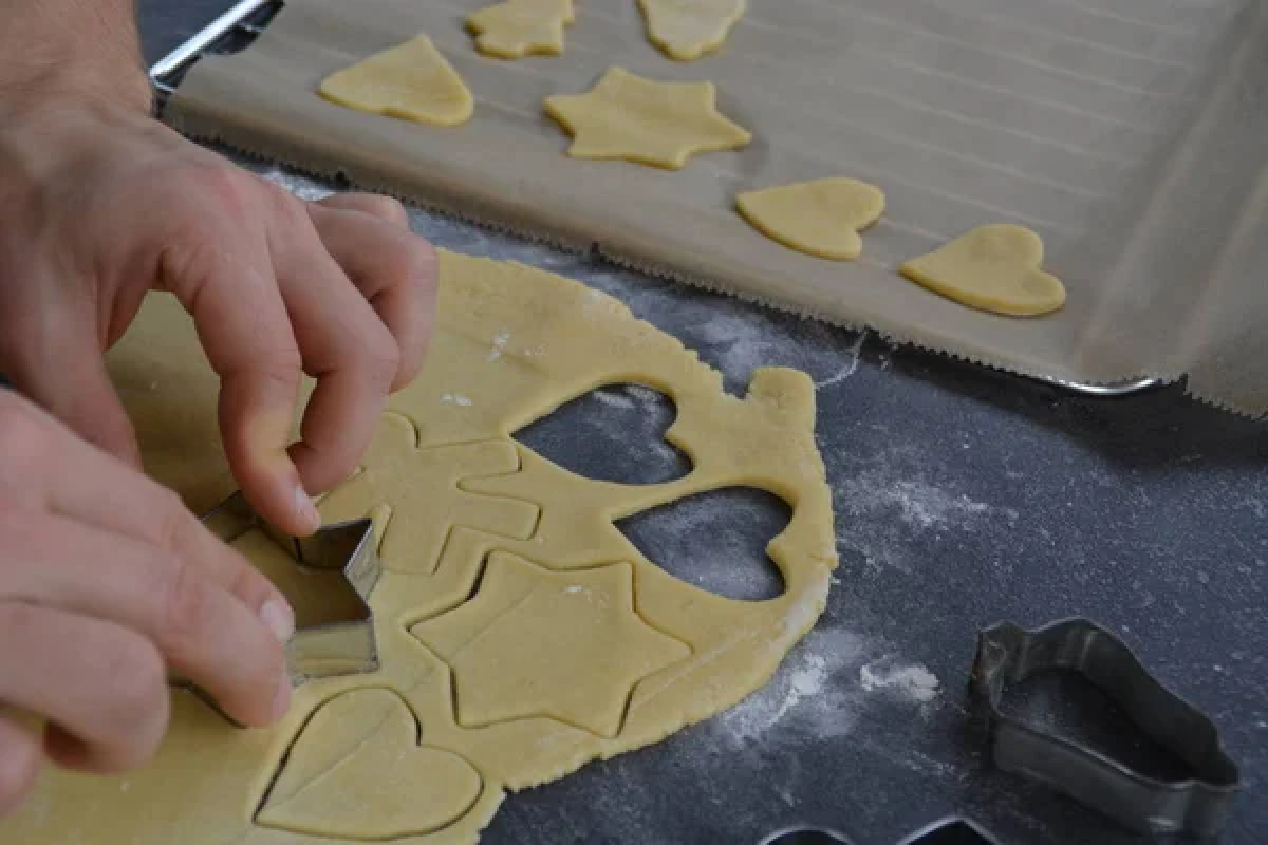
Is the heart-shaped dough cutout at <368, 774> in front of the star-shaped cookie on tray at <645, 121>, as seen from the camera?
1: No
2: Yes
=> 2
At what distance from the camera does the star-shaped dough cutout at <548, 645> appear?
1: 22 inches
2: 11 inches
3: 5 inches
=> 1
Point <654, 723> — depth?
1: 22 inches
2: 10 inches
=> 1
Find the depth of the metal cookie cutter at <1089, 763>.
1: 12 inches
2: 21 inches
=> 2
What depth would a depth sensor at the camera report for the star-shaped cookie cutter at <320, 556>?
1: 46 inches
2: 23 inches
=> 2
